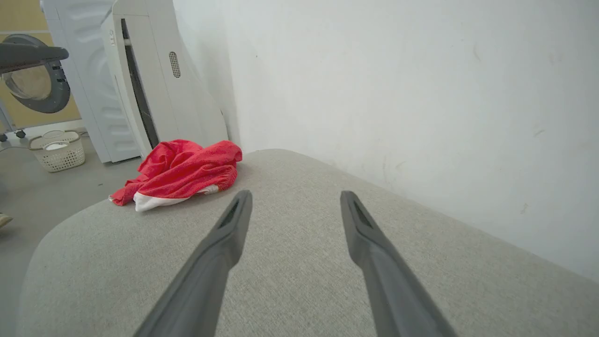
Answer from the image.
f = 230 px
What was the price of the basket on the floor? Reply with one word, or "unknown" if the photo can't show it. Unknown
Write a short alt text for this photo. A gripper reaches over a grey surface toward a crumpled cloth, with laundry machines in the background.
How far from the small basket at column 58, row 152 is the point at column 410, row 121? Use cm. 172.7
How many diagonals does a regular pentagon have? Five diagonals
Which is at less depth: the small basket at column 58, row 152 or the garment at column 182, row 171? garment
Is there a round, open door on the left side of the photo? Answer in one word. Yes
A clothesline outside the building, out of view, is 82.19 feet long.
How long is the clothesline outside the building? 82.19 feet
